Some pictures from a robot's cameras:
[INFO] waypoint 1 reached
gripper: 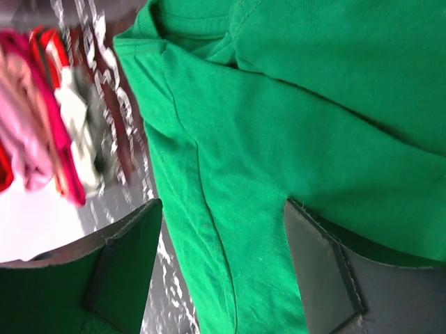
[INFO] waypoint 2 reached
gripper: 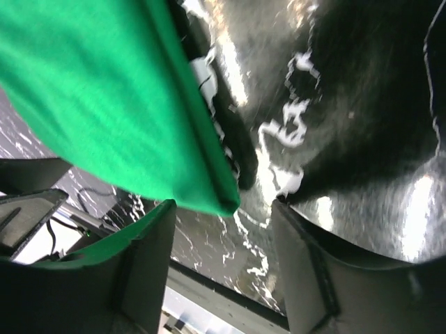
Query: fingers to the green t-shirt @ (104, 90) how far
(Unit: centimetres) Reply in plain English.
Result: The straight-line distance between the gripper tips and the green t-shirt @ (104, 90) is 8.3 cm.
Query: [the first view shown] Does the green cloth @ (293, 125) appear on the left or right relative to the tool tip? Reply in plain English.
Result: Horizontally, the green cloth @ (293, 125) is offset from the gripper to the right.
